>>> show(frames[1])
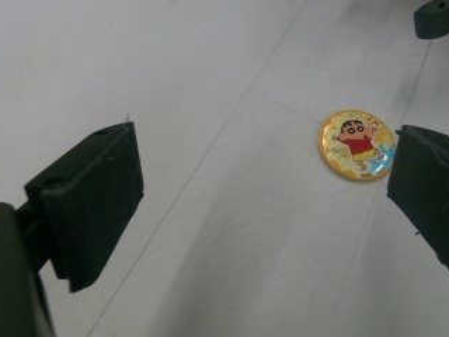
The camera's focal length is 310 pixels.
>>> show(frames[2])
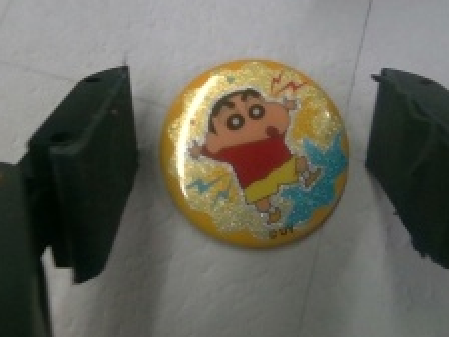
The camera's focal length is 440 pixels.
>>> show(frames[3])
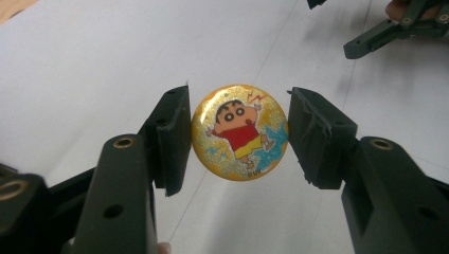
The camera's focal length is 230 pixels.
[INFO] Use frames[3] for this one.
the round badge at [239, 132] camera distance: 93 millimetres.
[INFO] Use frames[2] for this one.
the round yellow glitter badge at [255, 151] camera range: 99 millimetres.
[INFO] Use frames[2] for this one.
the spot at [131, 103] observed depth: 94 millimetres.
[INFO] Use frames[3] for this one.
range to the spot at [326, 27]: 292 millimetres.
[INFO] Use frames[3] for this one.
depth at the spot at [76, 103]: 217 millimetres.
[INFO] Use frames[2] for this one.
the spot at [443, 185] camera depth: 72 millimetres.
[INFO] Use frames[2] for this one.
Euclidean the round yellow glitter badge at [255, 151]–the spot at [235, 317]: 37 millimetres.
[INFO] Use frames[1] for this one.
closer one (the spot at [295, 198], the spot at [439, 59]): The spot at [295, 198].
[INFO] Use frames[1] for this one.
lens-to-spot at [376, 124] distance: 168 millimetres.
